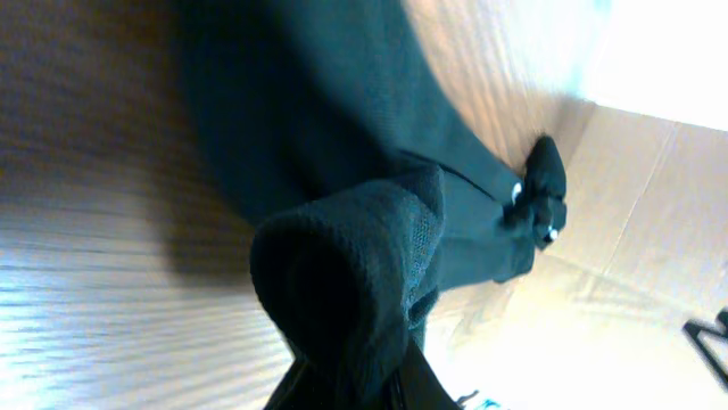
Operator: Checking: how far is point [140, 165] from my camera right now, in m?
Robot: 0.089 meters
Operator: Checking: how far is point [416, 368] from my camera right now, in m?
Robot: 0.065 meters
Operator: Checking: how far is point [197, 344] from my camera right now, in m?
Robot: 0.126 meters
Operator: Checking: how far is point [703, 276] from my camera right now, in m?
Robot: 0.774 meters
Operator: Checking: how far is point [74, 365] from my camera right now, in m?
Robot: 0.094 meters
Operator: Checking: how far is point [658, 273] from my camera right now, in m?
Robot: 0.815 meters
